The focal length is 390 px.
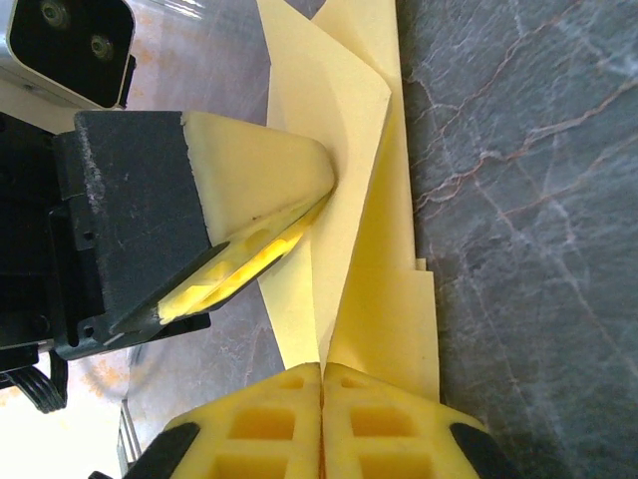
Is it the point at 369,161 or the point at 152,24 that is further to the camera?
the point at 152,24

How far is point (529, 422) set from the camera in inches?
2.57

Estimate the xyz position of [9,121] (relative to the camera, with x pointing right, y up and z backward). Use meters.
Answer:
(-0.084, 0.031, -0.104)

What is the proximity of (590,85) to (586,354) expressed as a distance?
1.68 inches

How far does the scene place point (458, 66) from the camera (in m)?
0.09

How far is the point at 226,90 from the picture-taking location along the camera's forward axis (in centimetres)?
25.4

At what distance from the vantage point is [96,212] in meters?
0.10

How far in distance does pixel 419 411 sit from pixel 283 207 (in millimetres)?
57

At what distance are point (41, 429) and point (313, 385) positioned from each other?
0.71m

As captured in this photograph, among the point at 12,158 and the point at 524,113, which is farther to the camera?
the point at 12,158

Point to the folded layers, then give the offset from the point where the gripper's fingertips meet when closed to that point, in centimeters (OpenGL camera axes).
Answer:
(384,299), offset (1.5, 1.9, -0.4)

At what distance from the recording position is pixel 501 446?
0.227 feet

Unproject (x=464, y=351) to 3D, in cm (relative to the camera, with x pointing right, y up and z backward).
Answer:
(2.8, -2.3, -7.8)

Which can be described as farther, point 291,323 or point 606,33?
point 291,323

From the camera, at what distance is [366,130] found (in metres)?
0.11

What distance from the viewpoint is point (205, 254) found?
0.09 metres

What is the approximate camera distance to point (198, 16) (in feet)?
1.21
